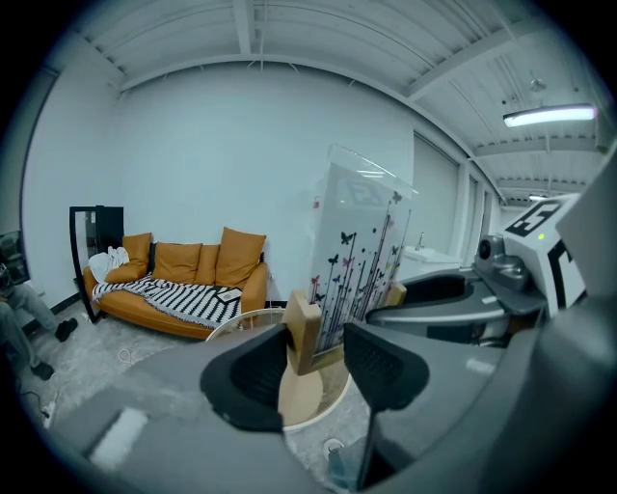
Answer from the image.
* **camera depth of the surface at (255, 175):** 1127 mm
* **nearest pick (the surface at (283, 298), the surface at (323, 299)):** The surface at (323, 299)
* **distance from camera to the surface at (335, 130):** 1164 mm
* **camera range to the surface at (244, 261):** 1085 mm
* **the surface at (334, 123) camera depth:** 1142 mm
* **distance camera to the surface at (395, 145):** 1305 mm
